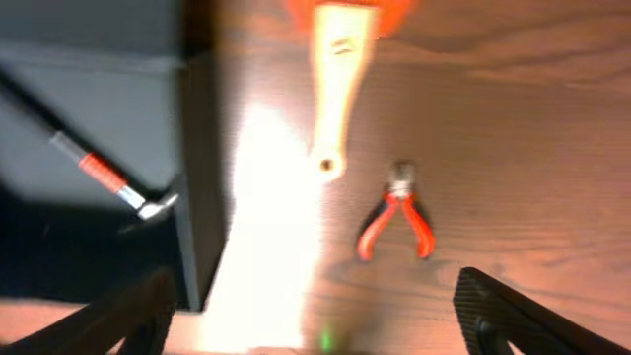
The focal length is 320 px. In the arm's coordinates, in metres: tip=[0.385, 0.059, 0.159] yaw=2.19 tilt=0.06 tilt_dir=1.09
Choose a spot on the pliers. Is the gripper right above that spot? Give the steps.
Pliers: at (399, 195)
Spot straight below the gripper: (307, 117)
Offset right in the image ≈ 0.079 m
Offset up in the image ≈ -0.067 m
Image right, in the arm's axes = (cos(yaw), sin(yaw)) = (cos(2.19), sin(2.19)) = (-0.580, 0.814)
Image up, in the arm's axes = (-sin(yaw), cos(yaw)) = (-0.814, -0.580)
Move = offset right × image right + offset up × image up = 0.079 × (-0.580, 0.814) + (-0.067) × (-0.814, -0.580) = (0.009, 0.103) m
Target = tip + move = (0.385, 0.059) + (0.009, 0.103) = (0.394, 0.162) m
Length of the move = √(0.009² + 0.103²) = 0.103 m
Lined up (within 0.02 m)? 0.103 ≥ 0.02, so no
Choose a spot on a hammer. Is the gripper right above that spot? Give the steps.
Hammer: at (150, 208)
Spot straight below the gripper: (307, 117)
Offset right in the image ≈ -0.140 m
Offset up in the image ≈ -0.082 m
Image right, in the arm's axes = (cos(yaw), sin(yaw)) = (cos(2.19), sin(2.19)) = (-0.580, 0.814)
Image up, in the arm's axes = (-sin(yaw), cos(yaw)) = (-0.814, -0.580)
Move = offset right × image right + offset up × image up = -0.140 × (-0.580, 0.814) + (-0.082) × (-0.814, -0.580) = (0.148, -0.066) m
Target = tip + move = (0.385, 0.059) + (0.148, -0.066) = (0.533, -0.007) m
Length of the move = √(0.148² + (-0.066)²) = 0.162 m
Lined up (within 0.02 m)? 0.162 ≥ 0.02, so no
